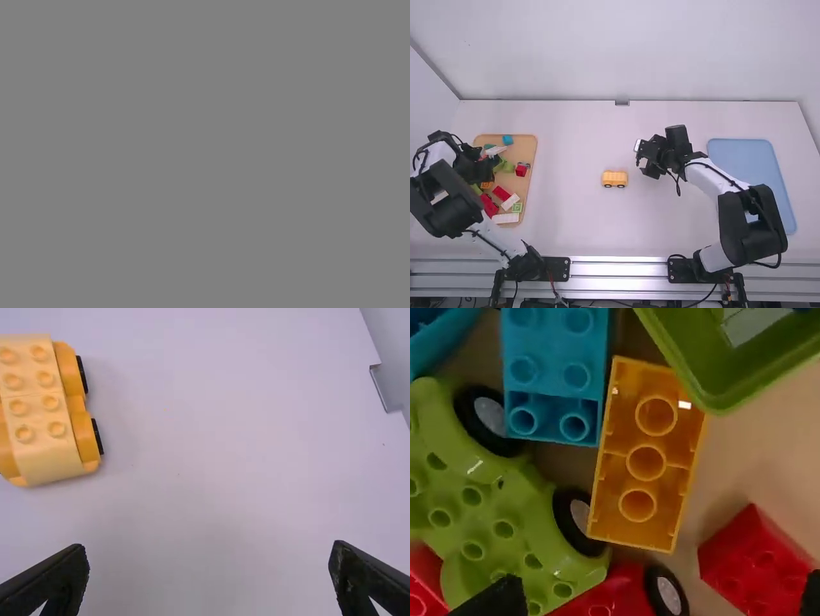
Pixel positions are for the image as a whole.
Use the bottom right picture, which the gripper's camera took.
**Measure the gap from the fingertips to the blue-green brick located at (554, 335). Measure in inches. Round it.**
3 in

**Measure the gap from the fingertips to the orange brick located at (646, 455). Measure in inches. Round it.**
2 in

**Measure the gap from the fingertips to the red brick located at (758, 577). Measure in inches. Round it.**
3 in

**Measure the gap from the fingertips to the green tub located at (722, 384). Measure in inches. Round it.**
2 in

